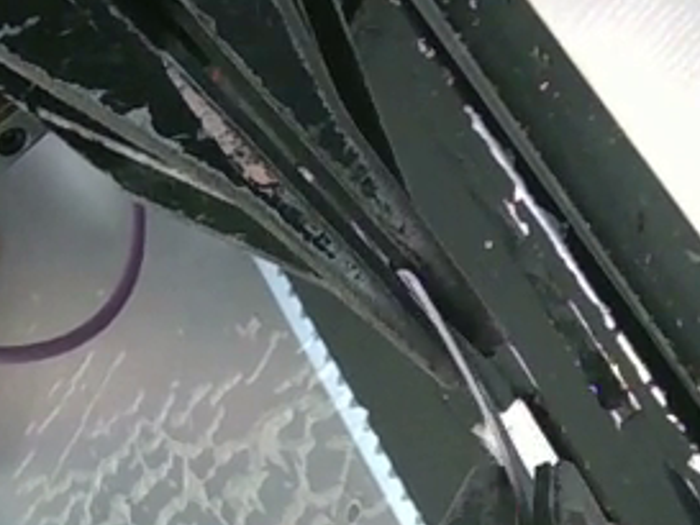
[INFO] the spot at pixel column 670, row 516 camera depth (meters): 0.330
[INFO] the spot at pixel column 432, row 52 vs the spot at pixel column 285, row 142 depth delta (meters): 0.244
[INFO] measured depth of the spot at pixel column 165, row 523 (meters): 0.539
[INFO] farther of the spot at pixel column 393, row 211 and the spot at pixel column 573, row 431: spot at pixel column 573, row 431
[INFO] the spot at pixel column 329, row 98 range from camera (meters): 0.158
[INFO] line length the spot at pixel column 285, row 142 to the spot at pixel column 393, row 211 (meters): 0.018
